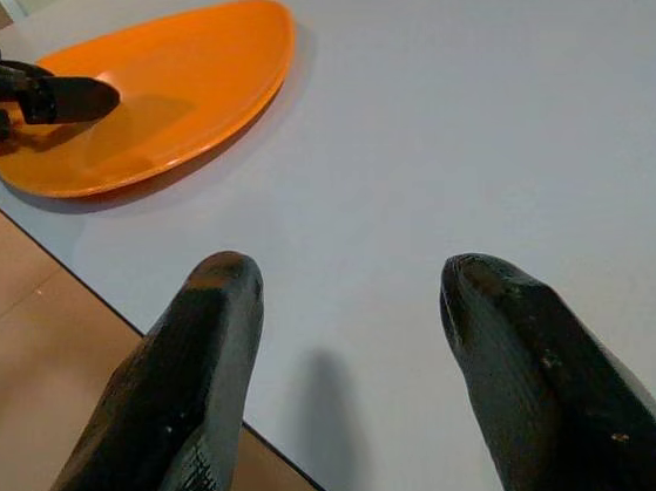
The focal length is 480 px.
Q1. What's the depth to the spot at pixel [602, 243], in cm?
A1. 16.7 centimetres or so.

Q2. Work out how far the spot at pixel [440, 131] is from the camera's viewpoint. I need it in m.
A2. 0.226 metres.

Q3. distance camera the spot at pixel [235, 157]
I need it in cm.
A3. I'd estimate 25.2 centimetres.

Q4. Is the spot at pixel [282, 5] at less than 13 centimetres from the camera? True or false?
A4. False.

